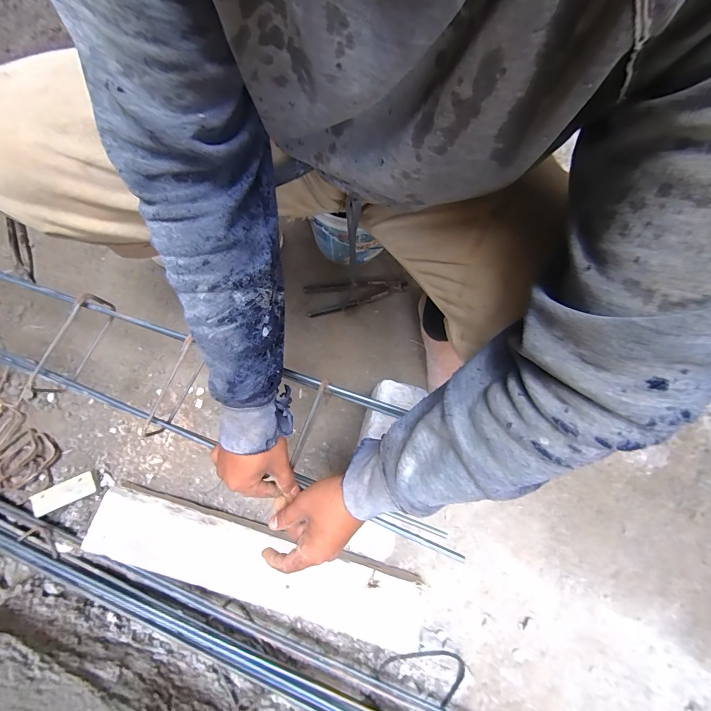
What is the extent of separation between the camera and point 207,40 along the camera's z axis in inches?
8.41

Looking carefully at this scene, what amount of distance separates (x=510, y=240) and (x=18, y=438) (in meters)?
0.896

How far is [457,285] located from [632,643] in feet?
2.456

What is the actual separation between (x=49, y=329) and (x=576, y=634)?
118.3cm

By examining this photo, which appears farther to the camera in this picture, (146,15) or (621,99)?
(146,15)

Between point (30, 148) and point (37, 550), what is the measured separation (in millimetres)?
639

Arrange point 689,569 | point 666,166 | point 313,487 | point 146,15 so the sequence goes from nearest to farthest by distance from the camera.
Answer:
point 666,166 < point 146,15 < point 313,487 < point 689,569

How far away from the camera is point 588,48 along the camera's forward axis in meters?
0.142

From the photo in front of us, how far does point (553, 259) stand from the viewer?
0.802 feet

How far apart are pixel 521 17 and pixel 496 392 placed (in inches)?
8.23

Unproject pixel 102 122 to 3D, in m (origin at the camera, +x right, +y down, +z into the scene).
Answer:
(-0.185, -0.170, 0.250)

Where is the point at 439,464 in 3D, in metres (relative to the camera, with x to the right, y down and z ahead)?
(0.068, 0.088, 0.276)

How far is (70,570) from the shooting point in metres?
0.588

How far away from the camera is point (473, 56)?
0.174m

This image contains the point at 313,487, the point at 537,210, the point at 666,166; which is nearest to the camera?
the point at 666,166

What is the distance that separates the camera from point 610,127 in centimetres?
17.3

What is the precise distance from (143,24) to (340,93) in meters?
0.116

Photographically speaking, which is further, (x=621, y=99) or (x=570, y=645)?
(x=570, y=645)

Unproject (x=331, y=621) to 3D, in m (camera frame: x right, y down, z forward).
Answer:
(-0.041, 0.451, 0.580)

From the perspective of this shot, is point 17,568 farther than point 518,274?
Yes

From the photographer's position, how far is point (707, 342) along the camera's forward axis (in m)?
0.160

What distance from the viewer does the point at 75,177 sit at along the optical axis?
32.7 cm

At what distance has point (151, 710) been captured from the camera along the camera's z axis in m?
0.464
